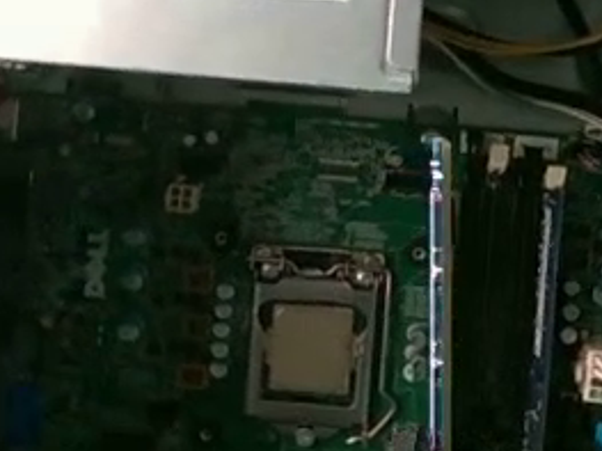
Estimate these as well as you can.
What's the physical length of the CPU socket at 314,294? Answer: 65 mm.
